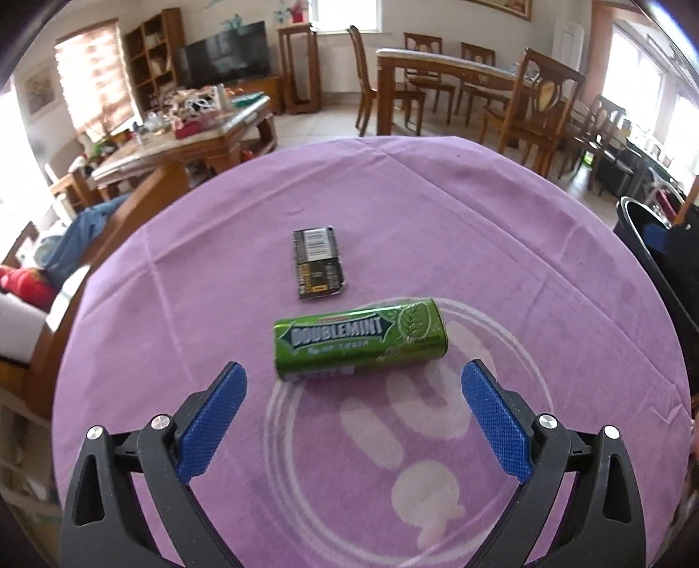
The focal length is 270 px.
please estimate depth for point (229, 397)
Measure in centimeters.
9 cm
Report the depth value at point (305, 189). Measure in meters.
0.25 m
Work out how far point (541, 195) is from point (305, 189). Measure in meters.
0.28 m
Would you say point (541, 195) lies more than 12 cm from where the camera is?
yes
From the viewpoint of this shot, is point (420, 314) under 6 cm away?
no
